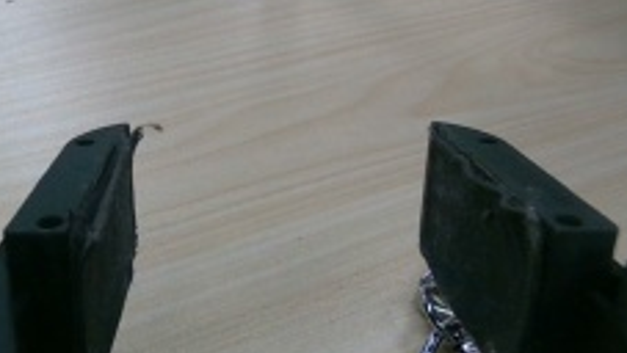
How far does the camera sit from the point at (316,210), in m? Its depth is about 0.188 metres.
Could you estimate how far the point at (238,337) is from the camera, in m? Looks like 0.151 metres.
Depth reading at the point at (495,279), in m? I'd say 0.086 metres.
